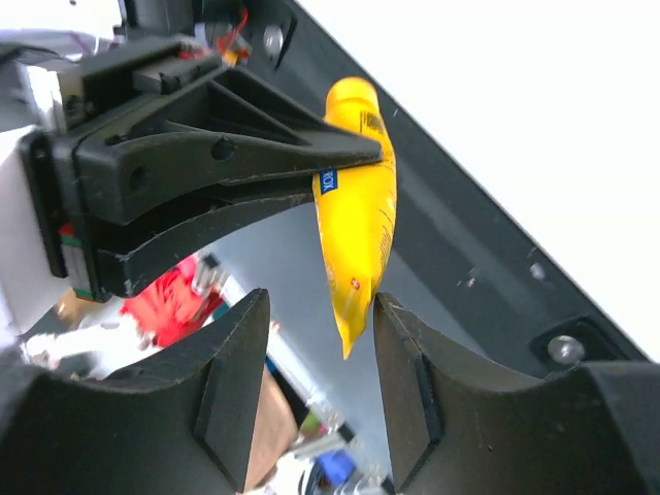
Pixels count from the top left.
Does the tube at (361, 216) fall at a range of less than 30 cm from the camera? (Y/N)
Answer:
Y
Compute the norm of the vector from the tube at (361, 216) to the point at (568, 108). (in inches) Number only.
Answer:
9.7
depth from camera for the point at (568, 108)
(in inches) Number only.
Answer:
11.9
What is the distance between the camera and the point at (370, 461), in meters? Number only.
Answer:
0.737
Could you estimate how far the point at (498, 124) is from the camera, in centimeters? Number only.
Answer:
34.2
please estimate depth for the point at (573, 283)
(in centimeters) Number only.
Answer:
35.6
